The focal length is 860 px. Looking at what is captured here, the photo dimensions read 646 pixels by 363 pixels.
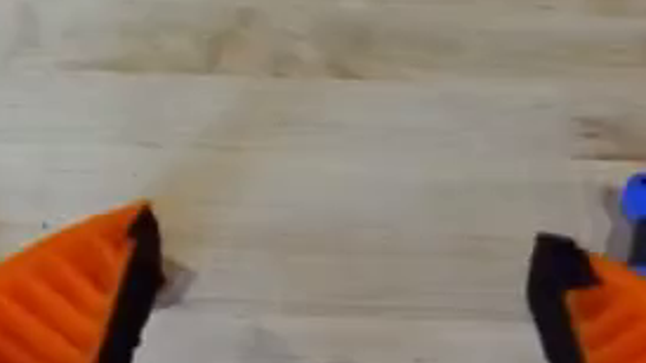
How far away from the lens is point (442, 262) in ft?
1.471

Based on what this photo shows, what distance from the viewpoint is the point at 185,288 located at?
44.6 cm

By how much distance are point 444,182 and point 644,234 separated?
0.105m

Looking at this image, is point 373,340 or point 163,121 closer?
point 373,340

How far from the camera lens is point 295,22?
1.654 feet

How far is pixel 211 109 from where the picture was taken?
48.4cm

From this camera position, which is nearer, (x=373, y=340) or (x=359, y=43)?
(x=373, y=340)

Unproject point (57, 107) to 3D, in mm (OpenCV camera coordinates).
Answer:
(-149, -42, 486)

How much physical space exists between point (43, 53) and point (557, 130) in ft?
0.967

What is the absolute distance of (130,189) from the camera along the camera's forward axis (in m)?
0.467

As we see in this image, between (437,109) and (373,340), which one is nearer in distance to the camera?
(373,340)

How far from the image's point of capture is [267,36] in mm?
500

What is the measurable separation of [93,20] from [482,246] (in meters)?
0.259

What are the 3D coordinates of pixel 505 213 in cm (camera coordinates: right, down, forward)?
(9.7, 1.7, 45.8)

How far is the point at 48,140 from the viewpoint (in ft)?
1.571

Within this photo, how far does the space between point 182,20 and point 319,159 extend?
4.70 inches

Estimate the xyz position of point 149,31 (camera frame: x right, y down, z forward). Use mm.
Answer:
(-101, -87, 503)

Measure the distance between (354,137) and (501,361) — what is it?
14.3 cm

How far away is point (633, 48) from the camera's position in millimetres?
493

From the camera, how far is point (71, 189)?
18.42 inches

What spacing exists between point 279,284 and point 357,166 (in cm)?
7.8
